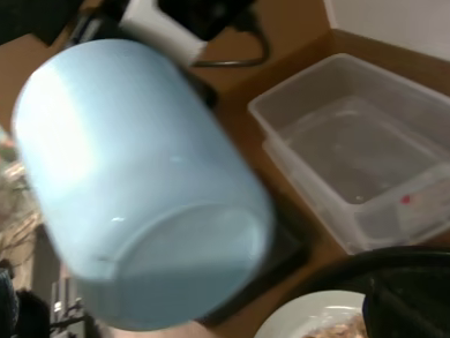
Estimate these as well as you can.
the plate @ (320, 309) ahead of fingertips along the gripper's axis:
23.8 cm
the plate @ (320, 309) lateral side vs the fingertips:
right
